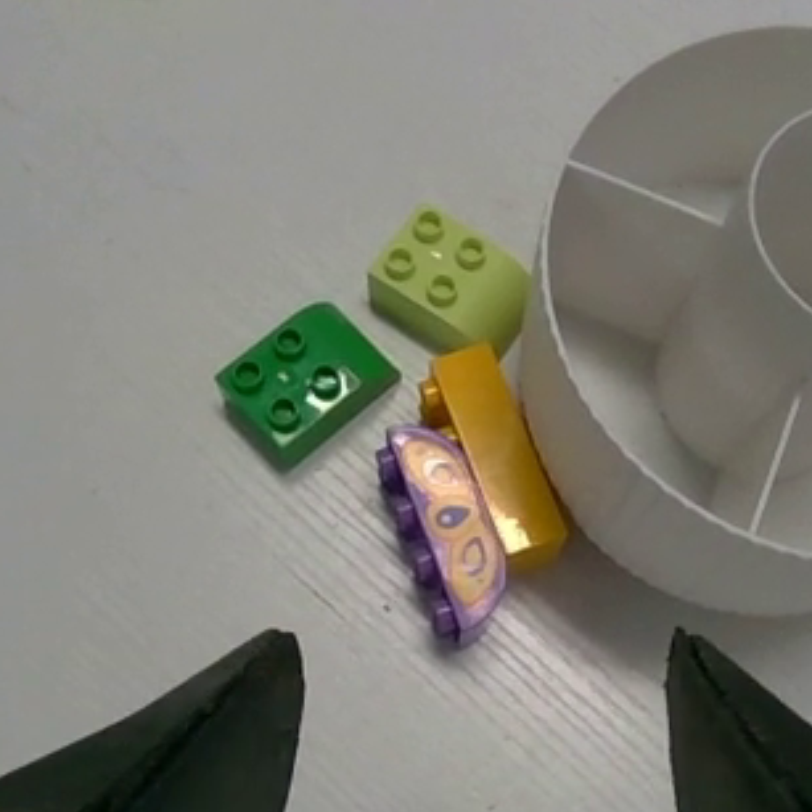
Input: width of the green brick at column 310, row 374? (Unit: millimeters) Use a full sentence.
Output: The green brick at column 310, row 374 measures 46 millimetres across.
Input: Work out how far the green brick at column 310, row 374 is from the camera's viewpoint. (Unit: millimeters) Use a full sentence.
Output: The green brick at column 310, row 374 sits 310 millimetres from the camera.
